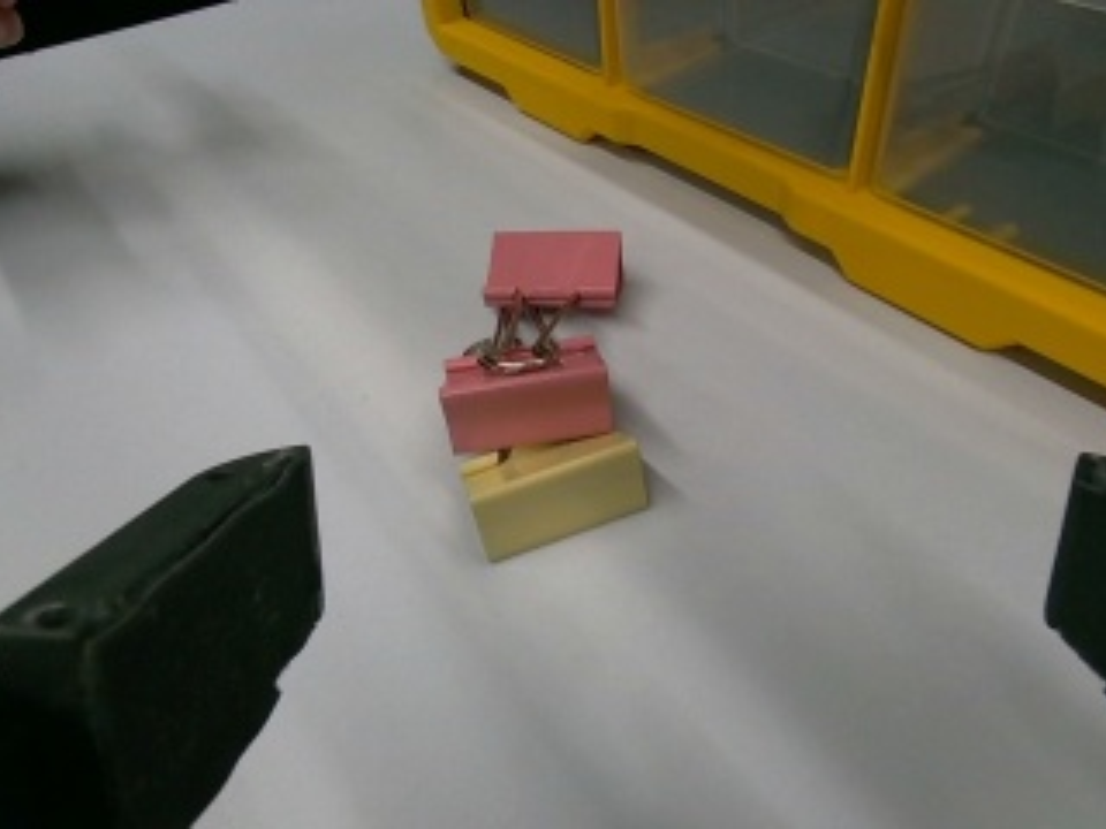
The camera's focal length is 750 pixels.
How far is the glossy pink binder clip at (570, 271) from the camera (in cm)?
24.0
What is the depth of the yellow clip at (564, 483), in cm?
17.5
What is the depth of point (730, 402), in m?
0.21
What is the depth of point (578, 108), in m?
0.31
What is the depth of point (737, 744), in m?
0.15
